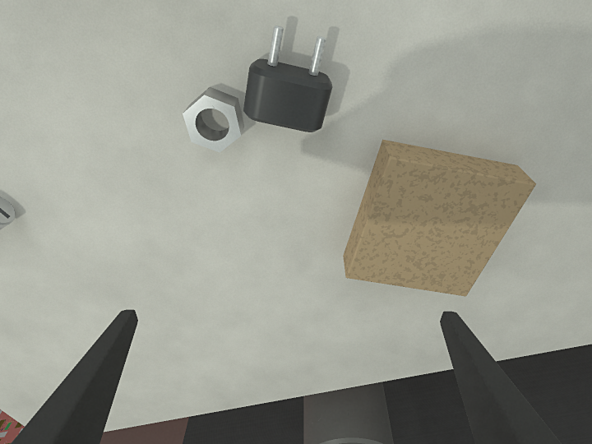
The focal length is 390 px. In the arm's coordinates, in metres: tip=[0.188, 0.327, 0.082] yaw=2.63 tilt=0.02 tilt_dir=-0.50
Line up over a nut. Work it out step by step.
Nut: at (204, 131)
Spot straight below the gripper: (295, 162)
Error right in the picture ≈ -0.047 m
Error up in the picture ≈ 0.021 m
Picture right, in the arm's axes = (cos(yaw), sin(yaw)) = (cos(2.63), sin(2.63)) = (-0.872, 0.490)
Picture up, in the arm's axes = (-sin(yaw), cos(yaw)) = (-0.490, -0.872)
Move = error right × picture right + error up × picture up = -0.047 × (-0.872, 0.490) + 0.021 × (-0.490, -0.872) = (0.031, -0.041) m
Target = tip + move = (0.188, 0.327) + (0.031, -0.041) = (0.219, 0.286) m
Length of the move = √(0.031² + (-0.041)²) = 0.051 m
Lined up before moving (within 0.02 m)? 0.051 ≥ 0.02, so no
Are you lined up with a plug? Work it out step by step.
Plug: at (288, 90)
Spot straight below the gripper: (295, 162)
Error right in the picture ≈ -0.004 m
Error up in the picture ≈ 0.046 m
Picture right, in the arm's axes = (cos(yaw), sin(yaw)) = (cos(2.63), sin(2.63)) = (-0.872, 0.490)
Picture up, in the arm's axes = (-sin(yaw), cos(yaw)) = (-0.490, -0.872)
Move = error right × picture right + error up × picture up = -0.004 × (-0.872, 0.490) + 0.046 × (-0.490, -0.872) = (-0.019, -0.042) m
Target = tip + move = (0.188, 0.327) + (-0.019, -0.042) = (0.169, 0.285) m
Length of the move = √((-0.019)² + (-0.042)²) = 0.046 m
Lined up (within 0.02 m)? 0.046 ≥ 0.02, so no
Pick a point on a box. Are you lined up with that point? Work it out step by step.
Box: at (432, 218)
Spot straight below the gripper: (295, 162)
Error right in the picture ≈ 0.074 m
Error up in the picture ≈ -0.022 m
Picture right, in the arm's axes = (cos(yaw), sin(yaw)) = (cos(2.63), sin(2.63)) = (-0.872, 0.490)
Picture up, in the arm's axes = (-sin(yaw), cos(yaw)) = (-0.490, -0.872)
Move = error right × picture right + error up × picture up = 0.074 × (-0.872, 0.490) + (-0.022) × (-0.490, -0.872) = (-0.054, 0.055) m
Target = tip + move = (0.188, 0.327) + (-0.054, 0.055) = (0.134, 0.382) m
Length of the move = √((-0.054)² + 0.055²) = 0.077 m
Lined up (within 0.02 m)? 0.077 ≥ 0.02, so no
